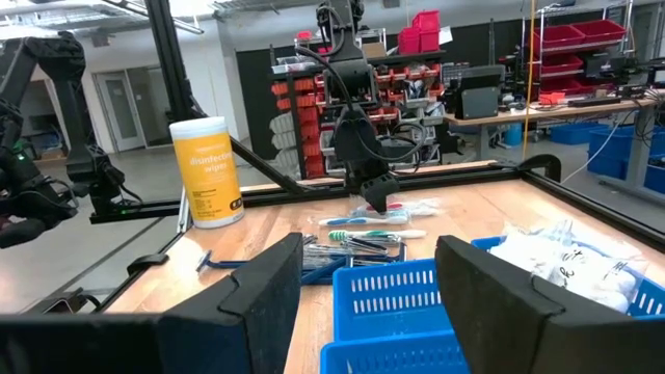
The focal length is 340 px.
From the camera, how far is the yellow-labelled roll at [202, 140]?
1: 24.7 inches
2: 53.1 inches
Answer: 1
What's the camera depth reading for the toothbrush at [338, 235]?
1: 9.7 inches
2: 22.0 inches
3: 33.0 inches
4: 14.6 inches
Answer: 2
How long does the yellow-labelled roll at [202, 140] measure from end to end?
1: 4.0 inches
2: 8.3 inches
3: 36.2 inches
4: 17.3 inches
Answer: 2
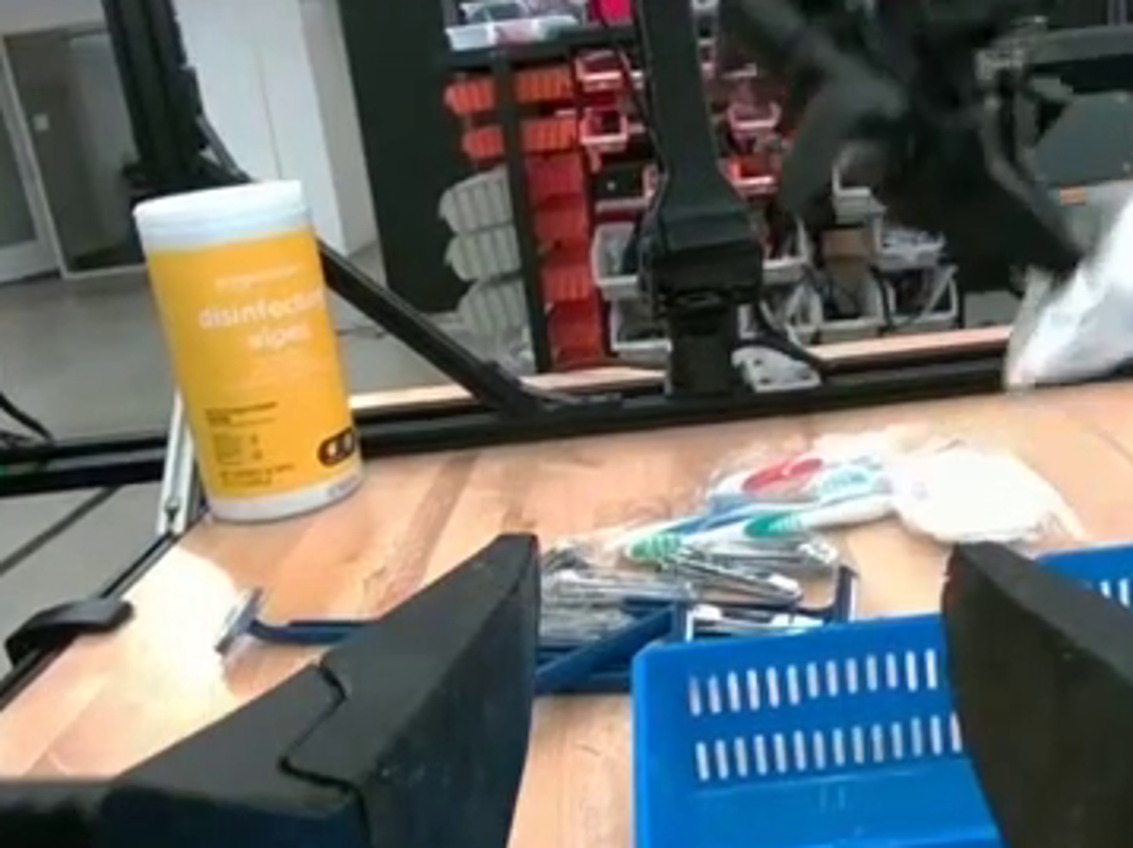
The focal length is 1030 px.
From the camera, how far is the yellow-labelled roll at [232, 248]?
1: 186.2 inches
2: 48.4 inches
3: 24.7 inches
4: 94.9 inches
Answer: 3
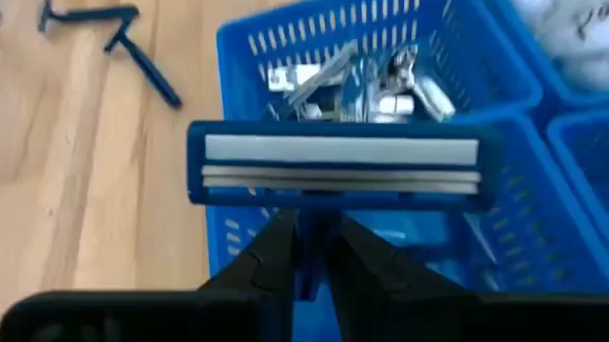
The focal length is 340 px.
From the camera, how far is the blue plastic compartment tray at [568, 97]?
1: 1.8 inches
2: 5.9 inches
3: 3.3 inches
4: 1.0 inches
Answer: 2
